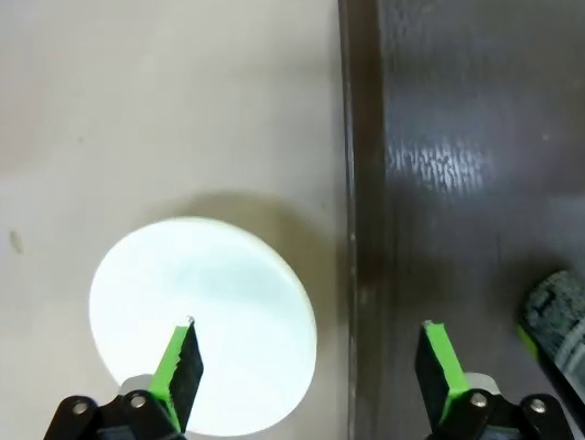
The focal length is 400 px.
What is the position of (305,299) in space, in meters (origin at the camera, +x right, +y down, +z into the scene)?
(0.005, 0.033, 0.164)

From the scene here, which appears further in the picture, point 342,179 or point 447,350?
point 342,179

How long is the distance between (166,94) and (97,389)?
214 millimetres

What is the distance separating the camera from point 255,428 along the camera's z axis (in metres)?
0.180

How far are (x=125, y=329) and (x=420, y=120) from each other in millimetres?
173

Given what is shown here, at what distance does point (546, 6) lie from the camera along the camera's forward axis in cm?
15.5

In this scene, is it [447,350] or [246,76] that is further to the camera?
[246,76]

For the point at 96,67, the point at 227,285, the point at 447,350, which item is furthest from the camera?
the point at 96,67

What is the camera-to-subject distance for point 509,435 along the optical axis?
80 mm

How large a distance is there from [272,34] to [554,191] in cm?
16.5

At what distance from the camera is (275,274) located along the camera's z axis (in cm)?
16.0

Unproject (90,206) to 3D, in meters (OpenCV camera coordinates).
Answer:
(-0.121, -0.008, 0.219)

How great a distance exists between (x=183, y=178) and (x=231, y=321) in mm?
83

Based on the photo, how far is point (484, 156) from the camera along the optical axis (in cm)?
17.9

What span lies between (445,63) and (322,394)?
0.196 m

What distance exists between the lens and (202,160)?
0.202 meters

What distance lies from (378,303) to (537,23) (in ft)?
0.556

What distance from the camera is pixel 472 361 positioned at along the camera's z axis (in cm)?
20.5

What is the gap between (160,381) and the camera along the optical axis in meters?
0.103

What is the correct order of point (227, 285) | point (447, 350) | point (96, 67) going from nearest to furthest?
point (447, 350) → point (227, 285) → point (96, 67)

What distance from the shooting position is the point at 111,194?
0.706 feet

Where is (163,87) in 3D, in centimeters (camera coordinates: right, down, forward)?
(-6.8, -6.9, 19.6)

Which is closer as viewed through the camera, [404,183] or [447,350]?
[447,350]
